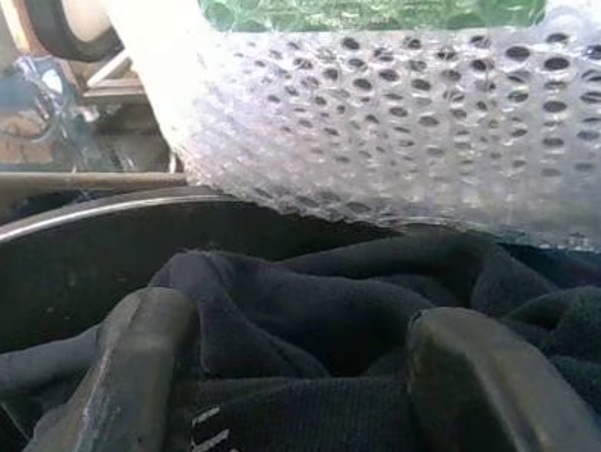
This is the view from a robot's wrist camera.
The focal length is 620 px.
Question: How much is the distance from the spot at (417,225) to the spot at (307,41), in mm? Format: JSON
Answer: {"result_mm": 64}

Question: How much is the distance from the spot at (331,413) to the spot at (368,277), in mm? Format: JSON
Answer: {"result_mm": 56}

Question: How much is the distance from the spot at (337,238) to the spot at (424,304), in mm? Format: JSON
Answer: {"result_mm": 81}

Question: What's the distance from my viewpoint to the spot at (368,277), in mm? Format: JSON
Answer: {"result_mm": 148}

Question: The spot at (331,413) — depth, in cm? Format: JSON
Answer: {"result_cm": 9.6}

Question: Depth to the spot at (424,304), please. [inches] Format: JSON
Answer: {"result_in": 5.1}

